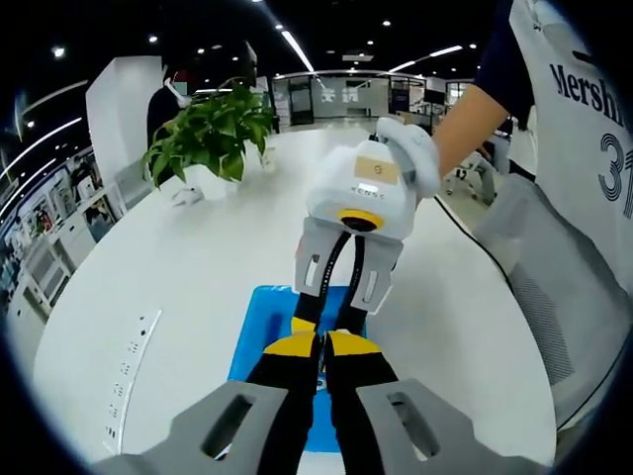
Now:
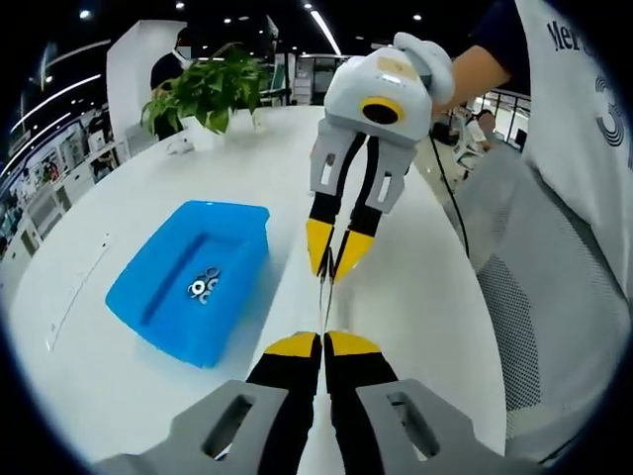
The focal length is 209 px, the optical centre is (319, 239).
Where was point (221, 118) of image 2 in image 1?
[235, 165]
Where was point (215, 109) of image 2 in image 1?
[226, 155]
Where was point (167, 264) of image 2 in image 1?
[257, 357]
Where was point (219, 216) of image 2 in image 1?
hidden
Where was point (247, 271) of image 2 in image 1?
hidden
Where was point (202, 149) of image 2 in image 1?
[214, 198]
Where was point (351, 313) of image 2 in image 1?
[442, 354]
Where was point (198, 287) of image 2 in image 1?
hidden
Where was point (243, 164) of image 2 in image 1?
[274, 216]
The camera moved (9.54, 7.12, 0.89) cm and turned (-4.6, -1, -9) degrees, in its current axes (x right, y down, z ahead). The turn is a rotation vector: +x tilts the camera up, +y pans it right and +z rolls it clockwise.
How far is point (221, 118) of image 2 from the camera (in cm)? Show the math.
Same point in image 1: (235, 165)
Lens distortion: too large to triangulate
Estimated depth ≈ 44.9 cm
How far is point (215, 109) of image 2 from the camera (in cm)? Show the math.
Same point in image 1: (226, 155)
Lens distortion: too large to triangulate
Estimated depth ≈ 43.6 cm
